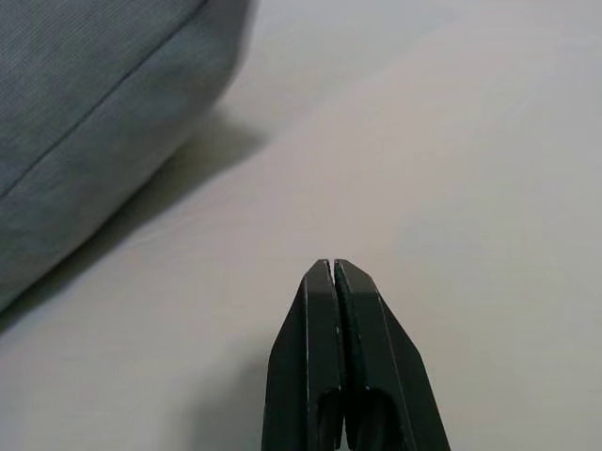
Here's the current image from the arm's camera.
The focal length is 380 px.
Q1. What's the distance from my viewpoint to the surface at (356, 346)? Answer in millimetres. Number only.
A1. 72

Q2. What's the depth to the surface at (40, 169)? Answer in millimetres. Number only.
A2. 136

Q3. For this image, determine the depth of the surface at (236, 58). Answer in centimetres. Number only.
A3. 15.8

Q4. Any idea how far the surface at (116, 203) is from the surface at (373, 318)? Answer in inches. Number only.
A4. 5.9

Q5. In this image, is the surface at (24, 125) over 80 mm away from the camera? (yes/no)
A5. yes

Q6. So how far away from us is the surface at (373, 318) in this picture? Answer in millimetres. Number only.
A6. 75

